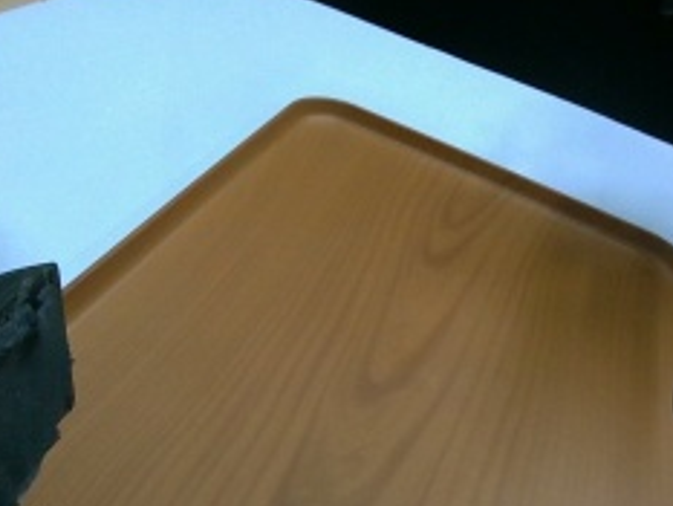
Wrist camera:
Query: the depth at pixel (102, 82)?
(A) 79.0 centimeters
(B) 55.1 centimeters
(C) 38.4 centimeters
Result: C
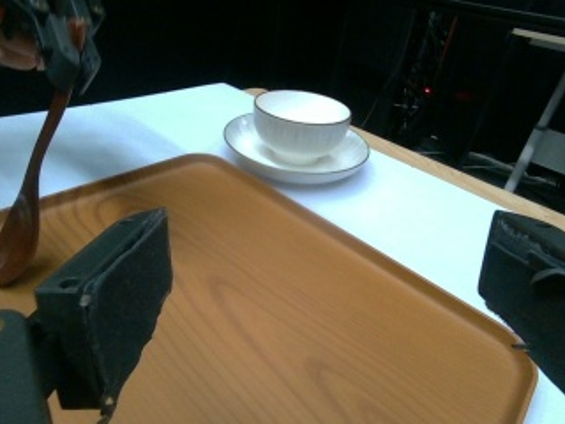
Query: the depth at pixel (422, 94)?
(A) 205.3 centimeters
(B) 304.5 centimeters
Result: A
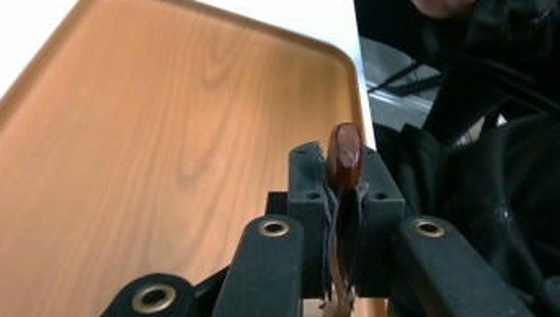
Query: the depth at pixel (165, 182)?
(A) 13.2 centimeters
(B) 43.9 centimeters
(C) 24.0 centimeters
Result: C
